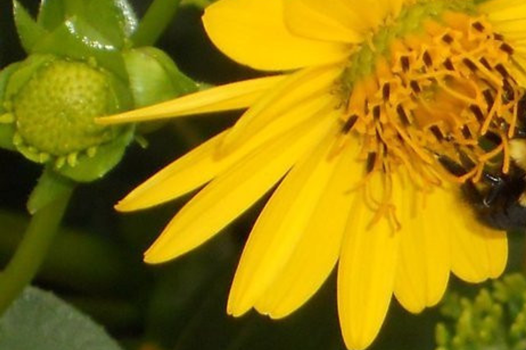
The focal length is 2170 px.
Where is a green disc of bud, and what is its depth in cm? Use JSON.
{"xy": [60, 108], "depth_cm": 20.2}
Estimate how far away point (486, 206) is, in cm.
21.9
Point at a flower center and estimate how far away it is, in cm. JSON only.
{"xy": [432, 101], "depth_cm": 21.7}
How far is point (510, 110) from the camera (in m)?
0.22
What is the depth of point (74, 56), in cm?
20.6
